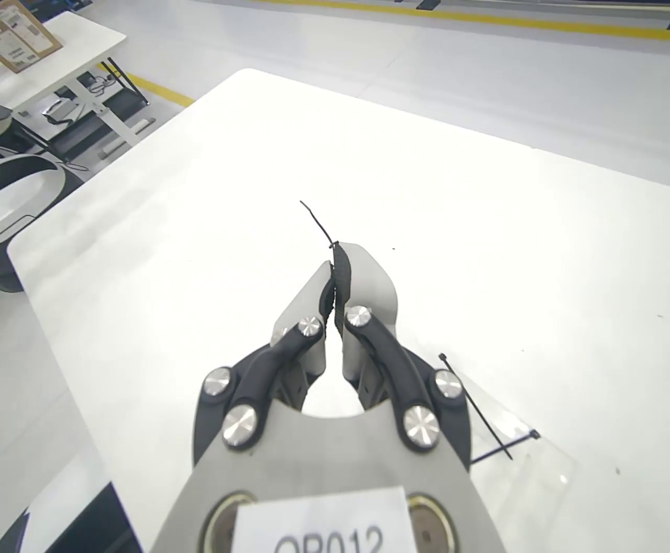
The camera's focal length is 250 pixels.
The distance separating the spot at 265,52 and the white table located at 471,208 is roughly 231.6 centimeters.
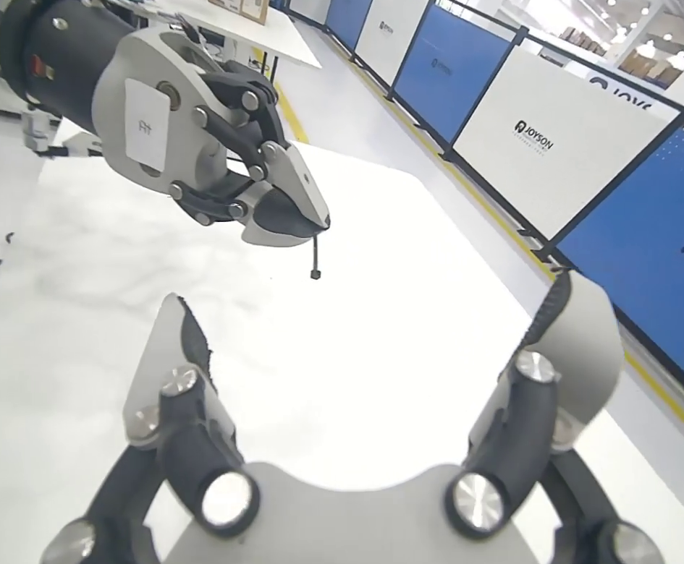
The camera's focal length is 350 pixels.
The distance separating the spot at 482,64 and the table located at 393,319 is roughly 311.7 centimeters.
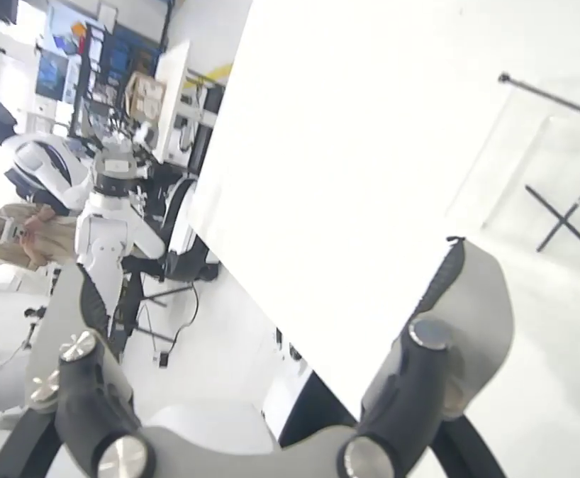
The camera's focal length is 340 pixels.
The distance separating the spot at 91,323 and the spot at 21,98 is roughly 609.9 centimeters.
